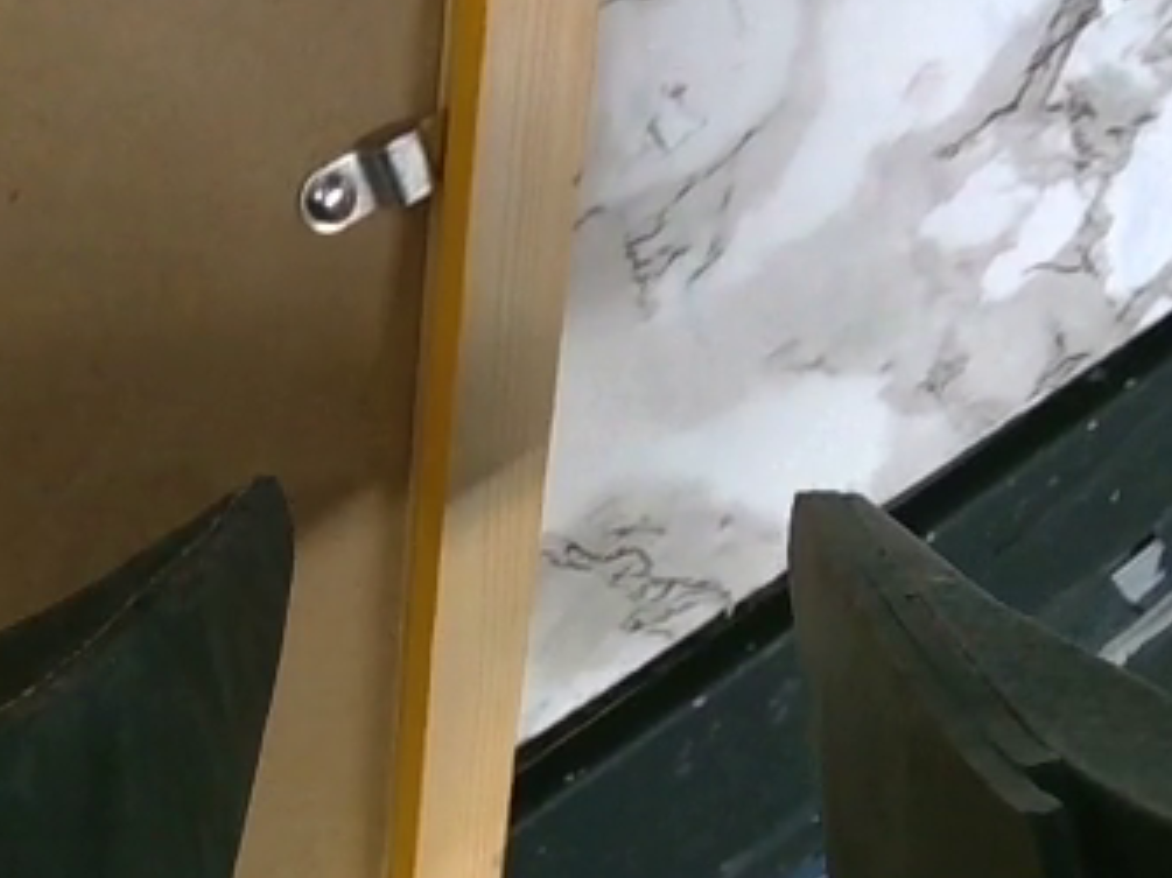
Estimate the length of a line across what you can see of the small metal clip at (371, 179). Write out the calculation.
Actual span ≈ 1.6 cm
Edges: (302, 204), (428, 160)
Apparent span = sqrt((428 - 302)^2 + (204 - 160)^2) = 133 px
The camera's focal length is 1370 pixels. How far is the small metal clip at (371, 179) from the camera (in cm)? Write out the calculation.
Distance = focal length * actual span / apparent span = 1370 * 1.6 / 133 = 16.5 cm
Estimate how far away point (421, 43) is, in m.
0.154
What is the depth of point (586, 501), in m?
0.206
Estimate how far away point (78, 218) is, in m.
0.138
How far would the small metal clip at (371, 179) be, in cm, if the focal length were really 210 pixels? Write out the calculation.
Distance = focal length * actual span / apparent span = 210 * 1.6 / 133 = 2.5 cm
